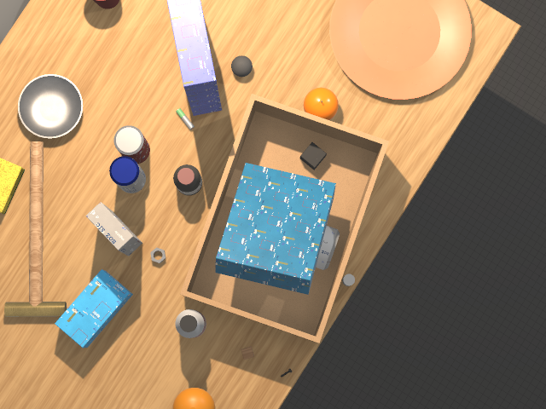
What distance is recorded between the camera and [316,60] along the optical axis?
2.451 meters

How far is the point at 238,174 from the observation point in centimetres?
242.6

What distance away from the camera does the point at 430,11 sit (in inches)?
96.74

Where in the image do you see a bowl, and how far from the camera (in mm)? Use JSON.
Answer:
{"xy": [50, 106], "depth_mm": 2436}

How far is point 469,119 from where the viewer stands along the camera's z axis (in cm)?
332.7

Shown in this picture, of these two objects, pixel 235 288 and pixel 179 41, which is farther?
pixel 235 288

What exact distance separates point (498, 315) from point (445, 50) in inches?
40.92

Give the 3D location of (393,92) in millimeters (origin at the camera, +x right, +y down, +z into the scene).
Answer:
(226, -210, 2430)

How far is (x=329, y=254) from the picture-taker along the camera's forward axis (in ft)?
7.662

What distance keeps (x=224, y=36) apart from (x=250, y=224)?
15.73 inches

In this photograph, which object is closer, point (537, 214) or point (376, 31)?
point (376, 31)

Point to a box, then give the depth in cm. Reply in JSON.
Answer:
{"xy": [275, 228], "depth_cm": 227.3}

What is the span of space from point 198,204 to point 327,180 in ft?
0.802

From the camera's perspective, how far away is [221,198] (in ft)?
7.690

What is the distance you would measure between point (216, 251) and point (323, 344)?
3.042ft

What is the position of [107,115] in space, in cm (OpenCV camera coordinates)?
(-31.0, -16.7, 243.9)

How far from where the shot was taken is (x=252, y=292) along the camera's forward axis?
7.890 ft

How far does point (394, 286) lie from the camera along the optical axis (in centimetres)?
328.4

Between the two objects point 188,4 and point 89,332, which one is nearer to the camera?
point 188,4
